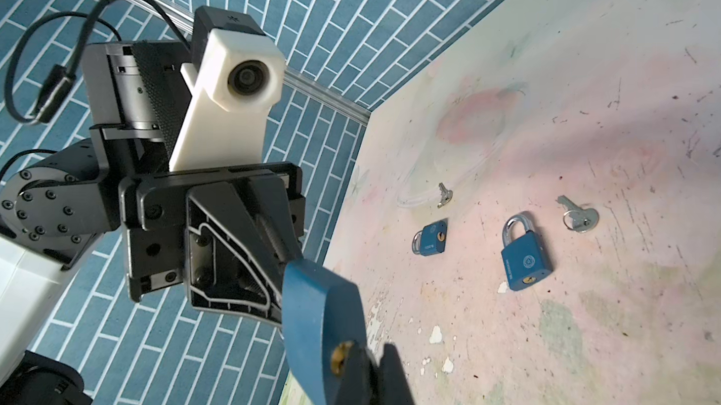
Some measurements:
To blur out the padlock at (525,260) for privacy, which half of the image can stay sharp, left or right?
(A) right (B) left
B
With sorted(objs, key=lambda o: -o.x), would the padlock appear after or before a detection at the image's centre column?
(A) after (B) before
B
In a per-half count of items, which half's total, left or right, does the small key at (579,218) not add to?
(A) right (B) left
B
